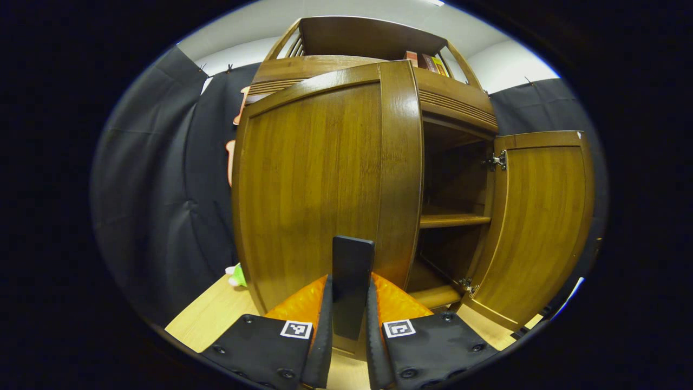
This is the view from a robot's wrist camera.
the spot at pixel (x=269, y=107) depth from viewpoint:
21.0 centimeters
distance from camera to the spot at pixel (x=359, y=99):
14.7 centimeters
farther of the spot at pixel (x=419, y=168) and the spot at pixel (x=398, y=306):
the spot at pixel (x=419, y=168)
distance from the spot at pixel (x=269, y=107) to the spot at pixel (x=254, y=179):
12.7 centimeters
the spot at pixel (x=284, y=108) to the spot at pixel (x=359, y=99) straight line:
11.3 centimeters
